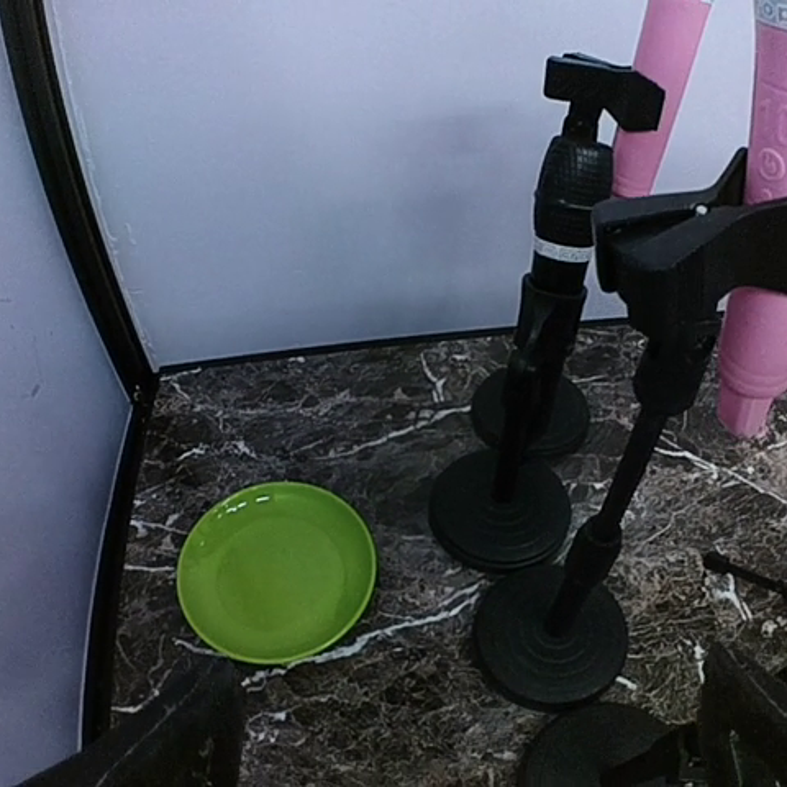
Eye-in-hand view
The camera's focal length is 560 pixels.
When the green plate @ [277, 566] and the black tripod stand @ [550, 638] are compared by distance to the fingertips, the closer is the black tripod stand.
